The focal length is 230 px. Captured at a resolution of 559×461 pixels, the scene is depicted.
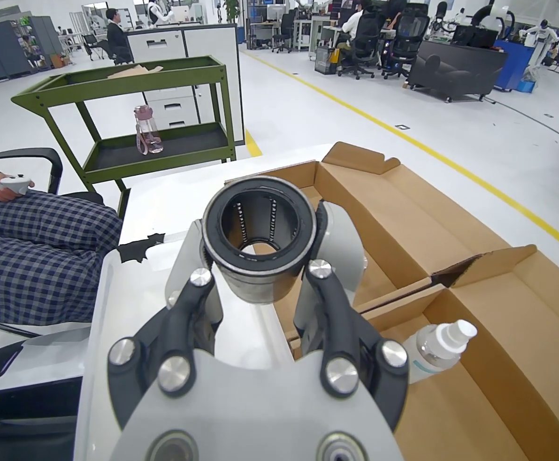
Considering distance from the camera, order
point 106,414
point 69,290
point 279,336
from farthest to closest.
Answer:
point 69,290
point 106,414
point 279,336

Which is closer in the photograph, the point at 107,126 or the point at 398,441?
the point at 398,441

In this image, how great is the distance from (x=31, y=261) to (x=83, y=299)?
0.140m

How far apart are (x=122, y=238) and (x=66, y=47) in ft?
23.954

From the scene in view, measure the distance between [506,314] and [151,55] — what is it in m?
2.030

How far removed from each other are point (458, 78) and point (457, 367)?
3.787 meters

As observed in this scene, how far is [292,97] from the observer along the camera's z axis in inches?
114.05

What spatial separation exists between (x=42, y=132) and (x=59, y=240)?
3.035 m

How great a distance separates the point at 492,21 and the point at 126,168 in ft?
13.900

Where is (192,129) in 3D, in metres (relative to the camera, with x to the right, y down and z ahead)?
(-0.487, -0.558, 1.188)

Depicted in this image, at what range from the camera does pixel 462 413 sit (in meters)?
0.251

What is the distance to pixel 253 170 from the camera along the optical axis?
1.956 ft

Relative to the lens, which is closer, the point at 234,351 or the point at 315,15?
the point at 234,351

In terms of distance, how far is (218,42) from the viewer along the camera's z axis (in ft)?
4.737

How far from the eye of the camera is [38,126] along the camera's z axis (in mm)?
2374

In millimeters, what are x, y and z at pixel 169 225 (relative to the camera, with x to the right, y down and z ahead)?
(-239, -11, 468)

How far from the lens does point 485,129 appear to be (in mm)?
2284

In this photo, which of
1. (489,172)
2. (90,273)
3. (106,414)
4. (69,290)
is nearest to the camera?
(106,414)

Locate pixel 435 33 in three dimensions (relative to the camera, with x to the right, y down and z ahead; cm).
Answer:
(232.1, -290.9, 301.6)

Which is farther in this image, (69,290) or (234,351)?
(69,290)

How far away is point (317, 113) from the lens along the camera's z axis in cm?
248.2

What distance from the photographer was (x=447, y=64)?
2675 mm

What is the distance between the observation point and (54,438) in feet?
1.447
